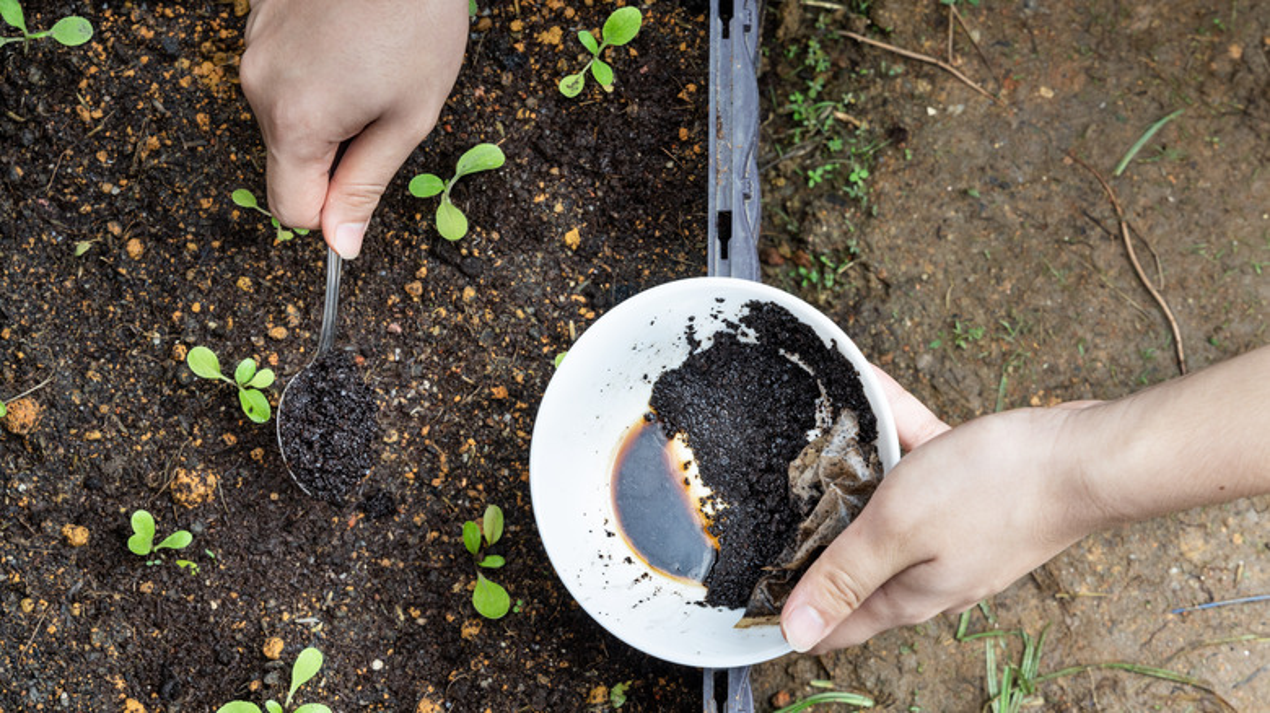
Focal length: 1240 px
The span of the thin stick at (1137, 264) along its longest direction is 11 cm.
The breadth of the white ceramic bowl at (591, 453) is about 13 cm.
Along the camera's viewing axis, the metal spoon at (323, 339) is 47 cm out.
